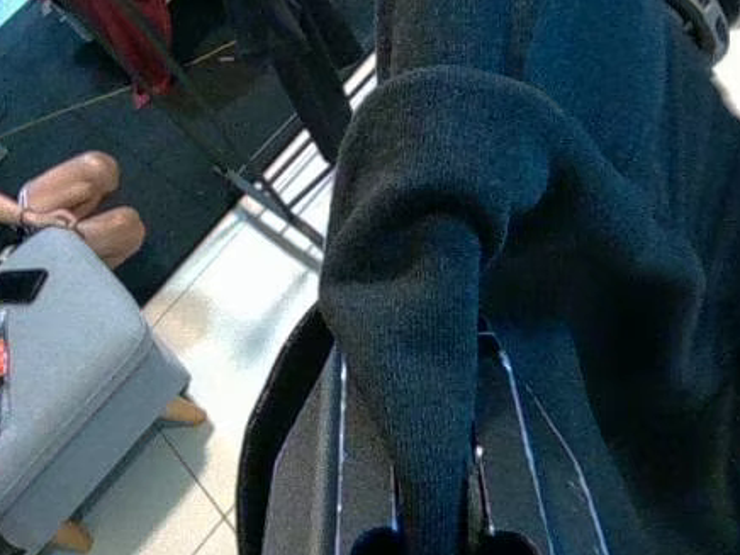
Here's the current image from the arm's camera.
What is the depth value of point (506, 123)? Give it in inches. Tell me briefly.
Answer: About 3.2 inches from the camera.
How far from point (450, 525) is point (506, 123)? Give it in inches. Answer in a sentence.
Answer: That's roughly 1.8 inches.
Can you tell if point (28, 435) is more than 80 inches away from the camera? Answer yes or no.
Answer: no
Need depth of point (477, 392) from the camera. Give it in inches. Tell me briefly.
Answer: 3.0 inches.
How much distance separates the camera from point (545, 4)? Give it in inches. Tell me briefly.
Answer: Somewhere near 4.0 inches.
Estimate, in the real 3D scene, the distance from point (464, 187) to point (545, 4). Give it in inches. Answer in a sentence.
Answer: The distance is about 1.7 inches.
